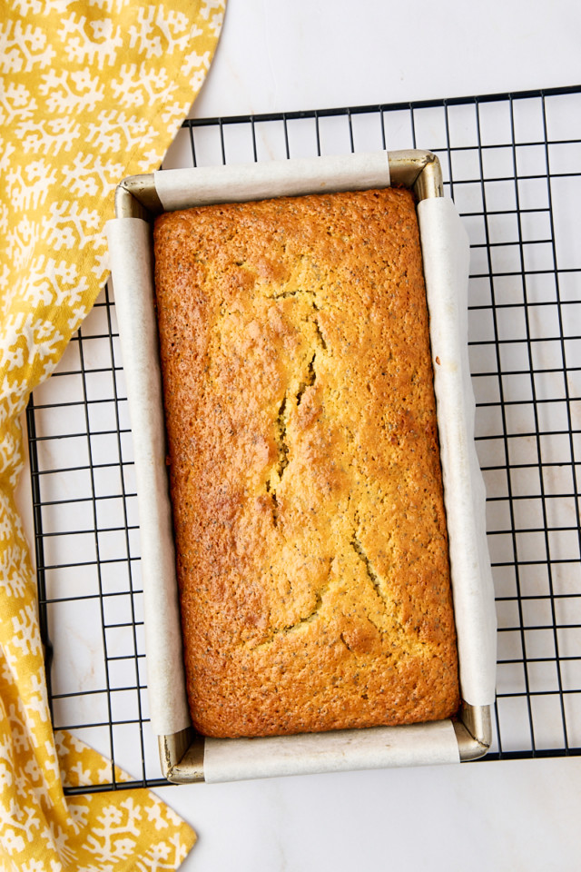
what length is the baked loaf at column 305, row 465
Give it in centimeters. Roughly 20.7 cm.
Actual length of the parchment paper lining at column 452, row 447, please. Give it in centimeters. Roughly 23.6 cm.
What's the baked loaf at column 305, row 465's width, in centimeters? Roughly 10.3 cm.
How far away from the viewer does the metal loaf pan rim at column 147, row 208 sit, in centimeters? Roughly 38.6 cm.
